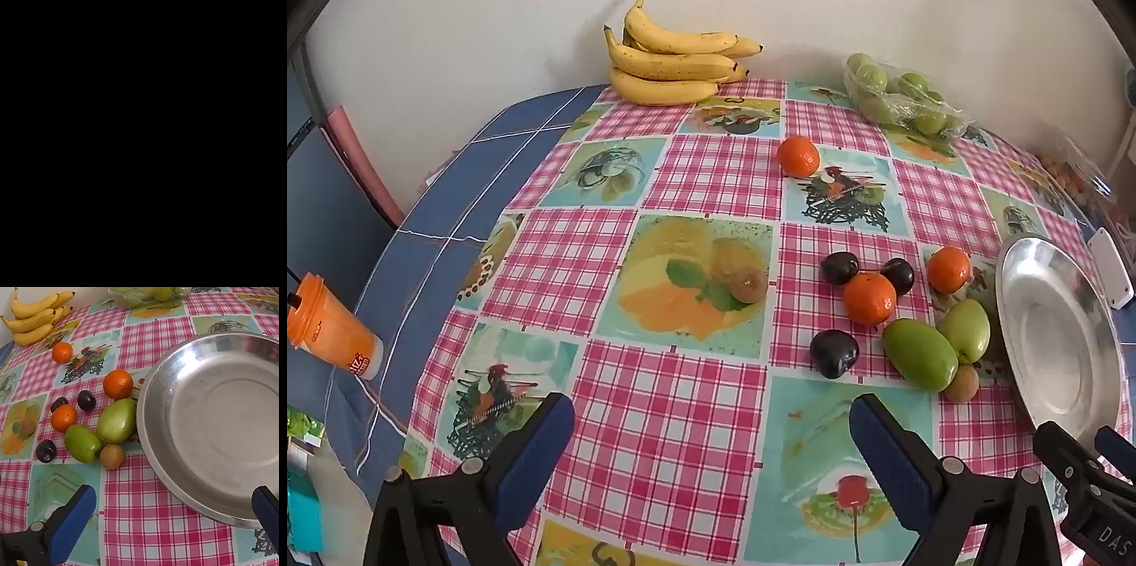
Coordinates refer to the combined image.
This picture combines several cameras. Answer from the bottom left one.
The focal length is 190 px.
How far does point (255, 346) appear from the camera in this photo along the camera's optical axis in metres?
0.200

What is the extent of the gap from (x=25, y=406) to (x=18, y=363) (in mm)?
195

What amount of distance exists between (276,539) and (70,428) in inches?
8.26

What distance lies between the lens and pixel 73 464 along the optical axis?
0.214 m

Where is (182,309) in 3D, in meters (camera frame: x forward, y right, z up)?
(0.306, 0.074, 0.227)

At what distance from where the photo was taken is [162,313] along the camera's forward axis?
0.315 metres

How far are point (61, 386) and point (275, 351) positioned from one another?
1.070 feet

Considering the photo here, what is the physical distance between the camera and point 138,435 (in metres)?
0.170

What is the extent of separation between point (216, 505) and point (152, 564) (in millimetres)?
83

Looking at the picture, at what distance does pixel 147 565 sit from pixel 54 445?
0.569 ft

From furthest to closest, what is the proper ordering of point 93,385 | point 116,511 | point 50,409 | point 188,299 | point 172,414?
point 188,299, point 93,385, point 50,409, point 172,414, point 116,511

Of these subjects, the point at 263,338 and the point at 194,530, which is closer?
the point at 194,530

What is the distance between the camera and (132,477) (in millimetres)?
187

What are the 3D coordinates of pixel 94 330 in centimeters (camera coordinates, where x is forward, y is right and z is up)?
(34.7, -10.1, 19.7)

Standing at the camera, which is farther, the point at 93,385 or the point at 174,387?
the point at 93,385

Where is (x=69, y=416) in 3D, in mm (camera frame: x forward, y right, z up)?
(220, -87, 12)

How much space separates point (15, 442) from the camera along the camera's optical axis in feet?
0.874

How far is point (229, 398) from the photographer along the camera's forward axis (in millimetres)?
198

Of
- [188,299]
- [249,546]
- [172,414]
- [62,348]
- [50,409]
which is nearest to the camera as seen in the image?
[249,546]

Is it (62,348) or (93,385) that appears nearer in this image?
(93,385)

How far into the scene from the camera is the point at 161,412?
0.200 m

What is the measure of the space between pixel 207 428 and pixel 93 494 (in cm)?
13.7

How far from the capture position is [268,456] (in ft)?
0.509
